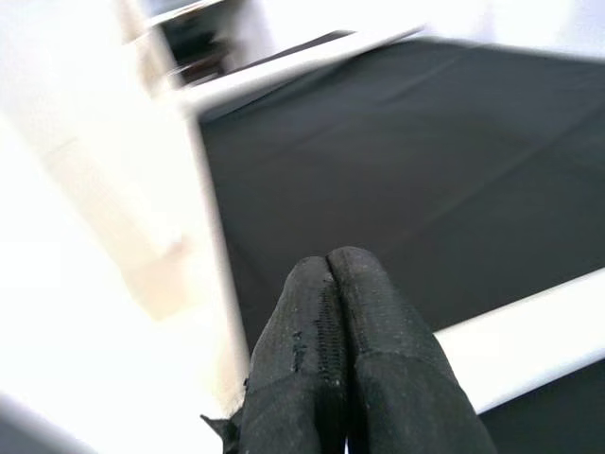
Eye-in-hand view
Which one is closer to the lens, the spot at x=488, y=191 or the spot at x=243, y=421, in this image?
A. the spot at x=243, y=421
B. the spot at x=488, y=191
A
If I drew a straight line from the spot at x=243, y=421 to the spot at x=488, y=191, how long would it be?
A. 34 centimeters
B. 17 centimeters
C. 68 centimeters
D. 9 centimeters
A
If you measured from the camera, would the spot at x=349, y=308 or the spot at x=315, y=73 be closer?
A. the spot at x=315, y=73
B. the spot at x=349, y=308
B
